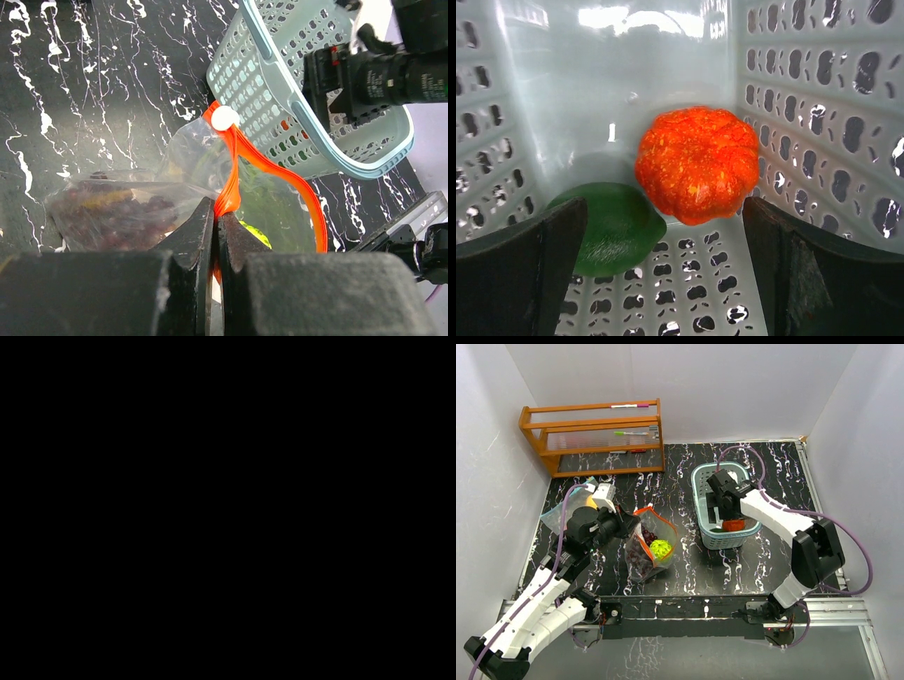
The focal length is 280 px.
nearer the camera, the surface at 456,117 or the smooth dark green fruit located at 613,227 ... The surface at 456,117.
the orange-red fruit located at 697,163 distance from lens ... 161 millimeters.
sensor-to-surface at 634,48 distance ... 184 millimeters.
the orange-red fruit located at 697,163–the surface at 456,117 distance ... 123 millimeters.
viewer distance to the surface at 595,248 ... 174 millimeters.
the surface at 661,283 depth value ... 199 millimeters.
the surface at 755,176 distance from lens ... 173 millimeters.
